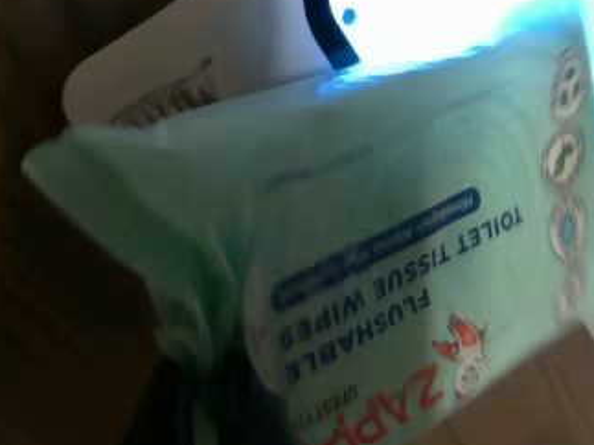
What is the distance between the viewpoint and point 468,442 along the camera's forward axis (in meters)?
0.29

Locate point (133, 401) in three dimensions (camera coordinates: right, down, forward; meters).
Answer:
(-0.044, 0.048, 0.158)

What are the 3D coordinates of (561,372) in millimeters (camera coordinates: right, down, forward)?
(145, 83, 369)

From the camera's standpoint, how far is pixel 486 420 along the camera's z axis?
0.30 m

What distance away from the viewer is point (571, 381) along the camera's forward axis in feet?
1.24

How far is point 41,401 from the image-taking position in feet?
0.45

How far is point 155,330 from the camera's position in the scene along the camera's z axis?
16.4 centimetres

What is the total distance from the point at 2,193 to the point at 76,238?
0.02 metres

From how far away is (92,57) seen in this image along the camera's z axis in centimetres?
13.6

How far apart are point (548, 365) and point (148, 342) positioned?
26.4 cm

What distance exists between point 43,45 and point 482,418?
255 mm

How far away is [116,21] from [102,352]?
90mm

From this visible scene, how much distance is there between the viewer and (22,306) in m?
0.14

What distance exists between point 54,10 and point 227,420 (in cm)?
11.9

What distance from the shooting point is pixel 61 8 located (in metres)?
0.14

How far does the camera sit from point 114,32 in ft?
0.51

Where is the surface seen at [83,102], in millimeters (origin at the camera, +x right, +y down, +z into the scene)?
(-50, -28, 134)
